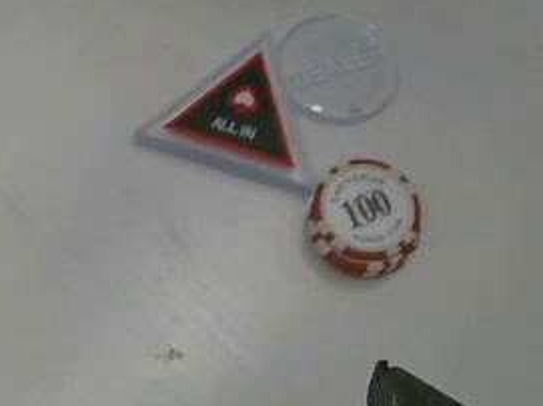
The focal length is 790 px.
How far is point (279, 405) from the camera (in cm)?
28.2
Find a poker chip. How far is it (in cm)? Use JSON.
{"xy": [363, 211], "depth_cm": 28.8}
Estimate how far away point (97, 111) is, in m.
0.31
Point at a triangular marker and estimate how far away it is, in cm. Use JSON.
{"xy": [225, 125], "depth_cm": 30.5}
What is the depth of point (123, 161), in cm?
30.8
